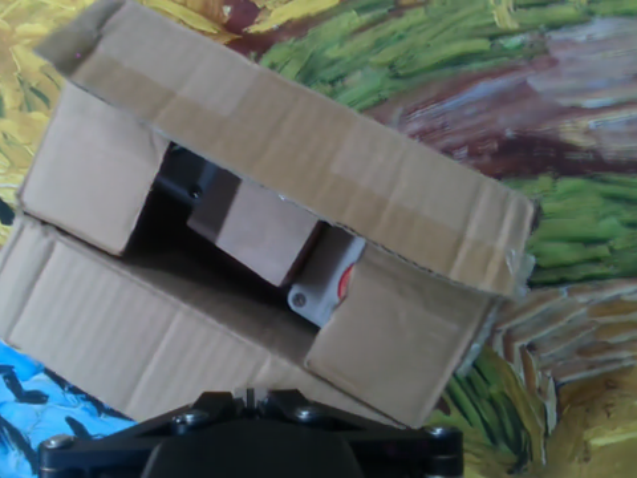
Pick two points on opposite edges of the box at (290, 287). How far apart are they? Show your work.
Real span ≈ 20.4 cm
Opposite edges: (35, 161), (452, 367)
Span in pixels = √((452 - 35)² + (367 - 161)²) = 465 px
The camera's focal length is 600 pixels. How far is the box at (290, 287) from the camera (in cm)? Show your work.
Depth = focal length · real span / span in pixels = 600 · 20.4 / 465 = 26.3 cm
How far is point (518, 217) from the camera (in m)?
0.237
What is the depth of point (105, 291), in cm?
26.8
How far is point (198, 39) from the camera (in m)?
0.262
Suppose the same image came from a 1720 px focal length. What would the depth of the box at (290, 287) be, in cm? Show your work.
Depth = focal length · real span / span in pixels = 1720 · 20.4 / 465 = 75.5 cm
